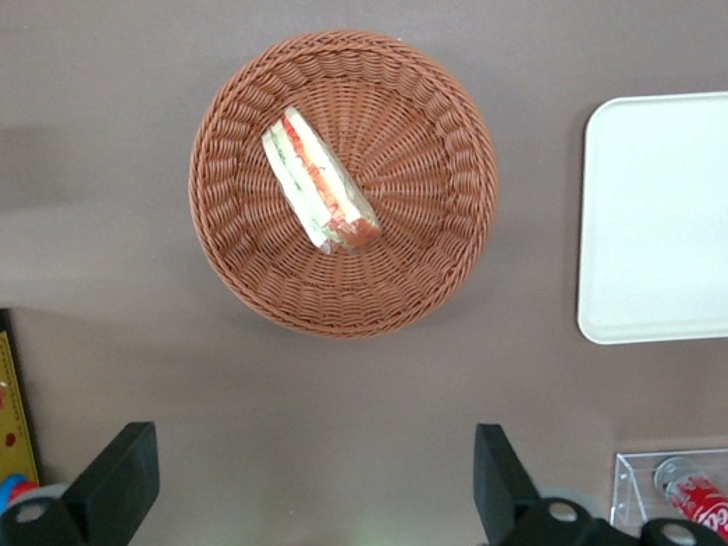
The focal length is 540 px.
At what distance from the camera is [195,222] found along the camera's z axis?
518 millimetres

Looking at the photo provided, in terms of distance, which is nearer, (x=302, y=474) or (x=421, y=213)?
(x=421, y=213)

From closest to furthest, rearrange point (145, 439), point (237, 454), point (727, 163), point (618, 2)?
point (145, 439) → point (618, 2) → point (727, 163) → point (237, 454)

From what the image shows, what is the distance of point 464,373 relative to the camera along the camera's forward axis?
24.60 inches

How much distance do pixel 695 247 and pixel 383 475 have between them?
0.441 m

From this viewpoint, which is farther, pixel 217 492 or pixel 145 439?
pixel 217 492

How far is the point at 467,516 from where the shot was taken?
0.678m

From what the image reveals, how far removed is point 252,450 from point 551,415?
0.357m

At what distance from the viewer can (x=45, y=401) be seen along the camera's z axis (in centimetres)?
62.6

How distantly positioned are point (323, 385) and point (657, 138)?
447 millimetres

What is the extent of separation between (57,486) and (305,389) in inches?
13.06

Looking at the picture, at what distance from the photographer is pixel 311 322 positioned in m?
0.554

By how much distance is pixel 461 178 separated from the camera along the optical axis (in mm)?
536

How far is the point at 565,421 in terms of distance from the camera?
2.111 ft

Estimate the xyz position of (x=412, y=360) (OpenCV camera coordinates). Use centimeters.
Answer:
(5.5, 9.9, 61.9)

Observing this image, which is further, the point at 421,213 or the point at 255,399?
the point at 255,399

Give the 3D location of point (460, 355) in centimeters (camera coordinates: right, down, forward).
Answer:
(10.9, 9.4, 61.8)

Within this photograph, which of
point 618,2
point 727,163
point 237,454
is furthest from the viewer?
point 237,454

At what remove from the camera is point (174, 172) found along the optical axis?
55.7 centimetres

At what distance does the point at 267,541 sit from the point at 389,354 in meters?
0.295

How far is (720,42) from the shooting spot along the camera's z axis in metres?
0.531

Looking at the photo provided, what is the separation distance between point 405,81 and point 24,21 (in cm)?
37.7

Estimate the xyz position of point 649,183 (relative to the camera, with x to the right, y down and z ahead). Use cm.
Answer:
(30.1, -9.5, 56.7)
